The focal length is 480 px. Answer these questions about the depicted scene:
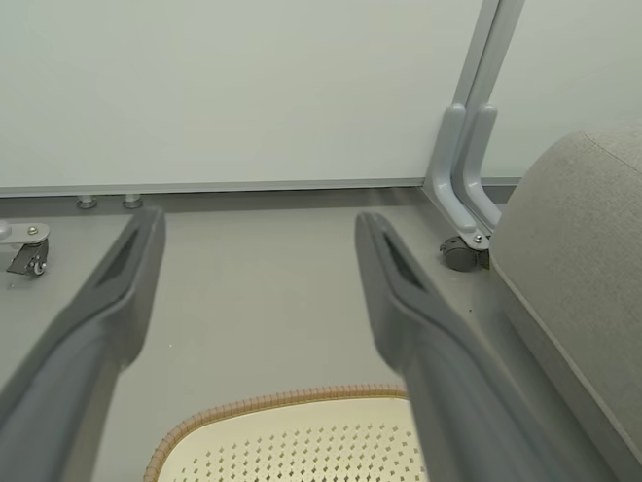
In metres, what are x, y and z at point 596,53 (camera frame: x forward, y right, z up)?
(0.900, 0.493, 0.339)

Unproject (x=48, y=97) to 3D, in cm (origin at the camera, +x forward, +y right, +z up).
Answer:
(66.4, -41.7, 21.9)

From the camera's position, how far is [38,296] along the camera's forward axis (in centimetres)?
67.4

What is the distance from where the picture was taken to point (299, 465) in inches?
20.04

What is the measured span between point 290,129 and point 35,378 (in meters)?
0.791

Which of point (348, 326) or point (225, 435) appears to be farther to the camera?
point (348, 326)

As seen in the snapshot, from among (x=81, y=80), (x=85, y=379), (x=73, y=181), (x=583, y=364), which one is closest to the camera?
(x=85, y=379)

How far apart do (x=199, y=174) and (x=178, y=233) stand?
0.112 m

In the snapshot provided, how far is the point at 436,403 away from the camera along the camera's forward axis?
7.3 cm

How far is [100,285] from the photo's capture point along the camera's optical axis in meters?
0.080

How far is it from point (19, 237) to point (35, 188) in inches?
5.00

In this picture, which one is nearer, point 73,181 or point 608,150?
point 608,150

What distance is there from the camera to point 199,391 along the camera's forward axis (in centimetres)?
61.3

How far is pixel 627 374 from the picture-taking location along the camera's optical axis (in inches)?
20.82

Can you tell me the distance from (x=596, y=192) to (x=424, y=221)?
0.417 m

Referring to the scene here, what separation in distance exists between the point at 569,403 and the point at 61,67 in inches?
32.07

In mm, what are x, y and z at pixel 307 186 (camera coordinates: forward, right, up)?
(909, -25, 104)

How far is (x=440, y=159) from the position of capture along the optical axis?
93.8cm

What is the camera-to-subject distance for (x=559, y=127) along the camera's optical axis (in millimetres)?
982

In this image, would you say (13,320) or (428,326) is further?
(13,320)

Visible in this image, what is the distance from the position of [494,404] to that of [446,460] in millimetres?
10

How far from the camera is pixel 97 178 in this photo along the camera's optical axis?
77.2cm

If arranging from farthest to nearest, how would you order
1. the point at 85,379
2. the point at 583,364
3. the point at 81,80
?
the point at 81,80 → the point at 583,364 → the point at 85,379
